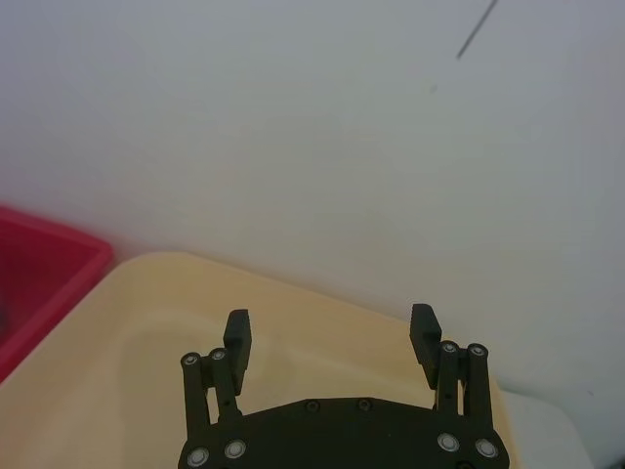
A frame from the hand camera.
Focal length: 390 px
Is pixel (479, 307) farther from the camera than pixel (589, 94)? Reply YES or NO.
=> YES
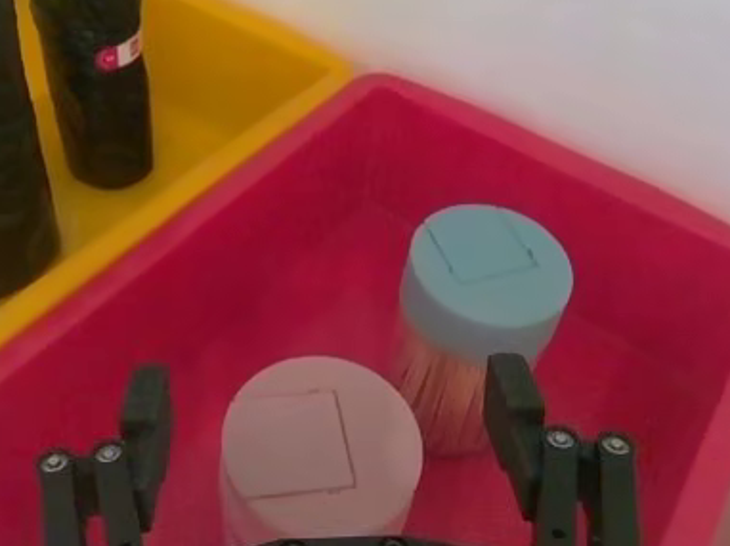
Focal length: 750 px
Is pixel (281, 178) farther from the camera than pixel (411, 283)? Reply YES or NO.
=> YES
